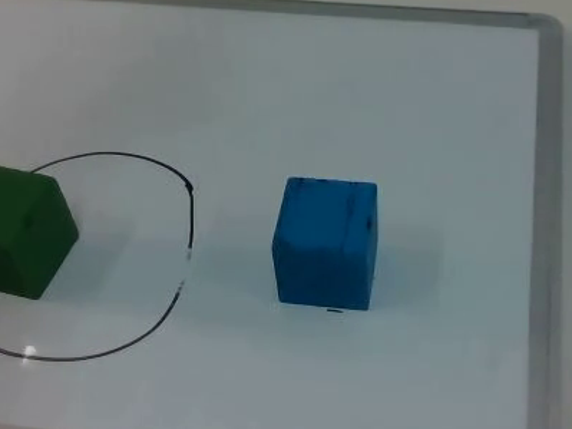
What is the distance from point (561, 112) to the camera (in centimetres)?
56.7

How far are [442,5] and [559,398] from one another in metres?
0.35

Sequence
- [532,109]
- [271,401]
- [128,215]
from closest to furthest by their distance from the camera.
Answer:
1. [271,401]
2. [128,215]
3. [532,109]

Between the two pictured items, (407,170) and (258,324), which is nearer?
(258,324)

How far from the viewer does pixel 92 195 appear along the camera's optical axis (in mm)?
546

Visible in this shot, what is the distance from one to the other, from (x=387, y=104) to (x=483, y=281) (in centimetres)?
16.2

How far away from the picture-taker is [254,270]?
1.620 feet

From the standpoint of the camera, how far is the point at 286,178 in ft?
1.78

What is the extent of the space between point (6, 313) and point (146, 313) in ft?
0.25

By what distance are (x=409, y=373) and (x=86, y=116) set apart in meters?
0.29

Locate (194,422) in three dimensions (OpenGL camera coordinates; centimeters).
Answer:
(-4.5, -10.2, -42.8)

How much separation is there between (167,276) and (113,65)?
0.21 meters

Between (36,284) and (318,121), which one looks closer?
(36,284)

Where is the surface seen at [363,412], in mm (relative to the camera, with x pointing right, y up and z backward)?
(38, -97, -423)

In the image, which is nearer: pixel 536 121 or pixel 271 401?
pixel 271 401

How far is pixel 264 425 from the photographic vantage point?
0.42 meters

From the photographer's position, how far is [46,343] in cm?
47.1

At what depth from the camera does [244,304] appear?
0.48 metres

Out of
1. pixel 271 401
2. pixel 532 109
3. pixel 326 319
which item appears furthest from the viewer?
pixel 532 109

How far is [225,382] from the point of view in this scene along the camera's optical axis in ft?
1.45

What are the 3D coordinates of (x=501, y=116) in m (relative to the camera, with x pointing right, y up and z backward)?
(0.140, 0.064, -0.567)

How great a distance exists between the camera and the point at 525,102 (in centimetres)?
57.5

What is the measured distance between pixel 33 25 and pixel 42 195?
248 mm
